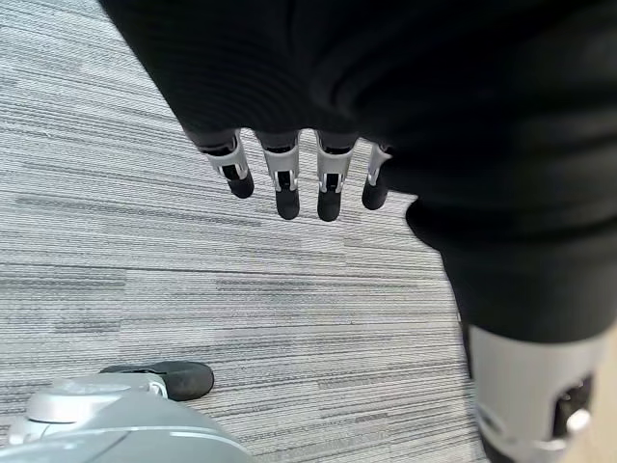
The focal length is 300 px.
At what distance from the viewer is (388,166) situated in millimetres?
70

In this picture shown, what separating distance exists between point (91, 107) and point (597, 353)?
75.7 cm

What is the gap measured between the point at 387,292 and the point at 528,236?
0.673m

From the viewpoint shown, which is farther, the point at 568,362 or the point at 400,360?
the point at 400,360

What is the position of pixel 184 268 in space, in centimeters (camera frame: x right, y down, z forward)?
(-24.2, 3.5, 56.2)

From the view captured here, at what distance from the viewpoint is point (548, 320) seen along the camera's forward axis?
63mm

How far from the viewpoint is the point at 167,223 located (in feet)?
1.868

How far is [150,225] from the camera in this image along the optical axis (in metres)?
0.560

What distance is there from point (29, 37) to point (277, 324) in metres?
0.721

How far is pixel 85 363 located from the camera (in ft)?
1.610

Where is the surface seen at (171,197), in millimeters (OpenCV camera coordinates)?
(-278, -102, 583)

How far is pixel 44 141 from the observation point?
531 mm

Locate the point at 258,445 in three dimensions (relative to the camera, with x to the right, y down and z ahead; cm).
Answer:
(-9.9, 34.6, 53.6)

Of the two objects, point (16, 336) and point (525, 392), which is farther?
point (16, 336)

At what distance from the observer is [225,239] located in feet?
1.971

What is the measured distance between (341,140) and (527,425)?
10.5cm

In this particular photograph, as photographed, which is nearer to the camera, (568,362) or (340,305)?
(568,362)

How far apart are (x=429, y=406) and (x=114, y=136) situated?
0.865m

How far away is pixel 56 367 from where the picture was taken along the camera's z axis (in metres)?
0.476

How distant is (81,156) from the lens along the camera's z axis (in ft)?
1.792

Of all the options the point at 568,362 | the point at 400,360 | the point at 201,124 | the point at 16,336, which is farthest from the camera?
the point at 400,360

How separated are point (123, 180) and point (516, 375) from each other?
65.3 centimetres

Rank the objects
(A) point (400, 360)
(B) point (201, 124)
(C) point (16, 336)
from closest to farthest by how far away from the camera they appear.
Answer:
(B) point (201, 124), (C) point (16, 336), (A) point (400, 360)
